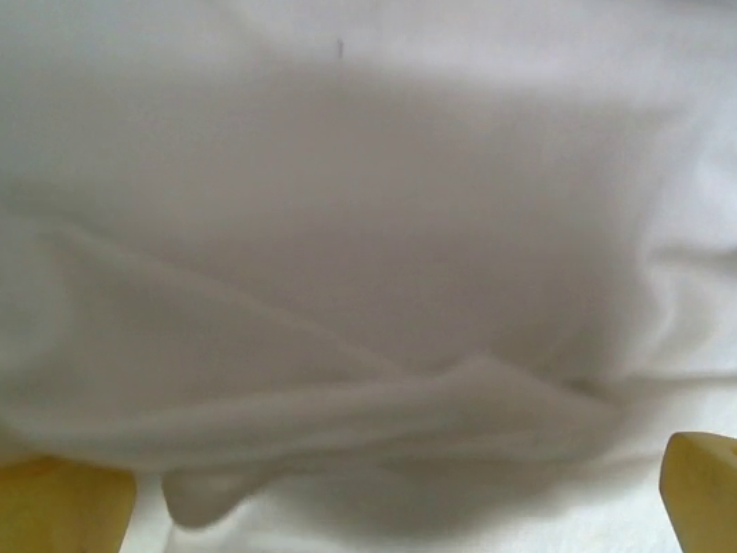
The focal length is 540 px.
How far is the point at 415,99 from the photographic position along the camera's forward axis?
5.17 inches

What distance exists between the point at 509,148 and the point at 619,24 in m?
0.050

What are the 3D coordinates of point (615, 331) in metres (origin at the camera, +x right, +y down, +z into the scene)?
(0.064, 0.014, 0.137)

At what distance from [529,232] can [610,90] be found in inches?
1.85

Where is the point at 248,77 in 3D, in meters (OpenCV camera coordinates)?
(-0.028, -0.046, 0.123)

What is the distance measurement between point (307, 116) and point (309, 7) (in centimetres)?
2.6

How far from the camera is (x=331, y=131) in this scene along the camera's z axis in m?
0.127

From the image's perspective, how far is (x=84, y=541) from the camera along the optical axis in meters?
0.084

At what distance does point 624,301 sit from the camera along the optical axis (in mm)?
139

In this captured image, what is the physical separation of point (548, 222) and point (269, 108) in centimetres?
7.6

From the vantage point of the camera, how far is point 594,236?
0.462ft

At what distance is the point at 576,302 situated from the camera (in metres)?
0.138

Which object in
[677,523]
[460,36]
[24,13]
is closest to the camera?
[677,523]

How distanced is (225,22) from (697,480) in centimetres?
13.0

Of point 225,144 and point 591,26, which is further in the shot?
point 591,26

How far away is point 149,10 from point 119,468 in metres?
0.095

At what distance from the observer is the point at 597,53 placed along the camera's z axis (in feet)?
0.467

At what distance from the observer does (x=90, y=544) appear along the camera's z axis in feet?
0.279

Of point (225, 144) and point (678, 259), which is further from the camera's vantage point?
point (678, 259)

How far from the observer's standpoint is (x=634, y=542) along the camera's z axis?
13.8 centimetres

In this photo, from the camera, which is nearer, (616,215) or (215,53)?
(215,53)

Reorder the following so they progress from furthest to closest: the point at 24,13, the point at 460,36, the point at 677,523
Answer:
the point at 460,36 → the point at 24,13 → the point at 677,523

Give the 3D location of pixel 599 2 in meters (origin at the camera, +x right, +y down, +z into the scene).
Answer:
(0.064, -0.075, 0.142)
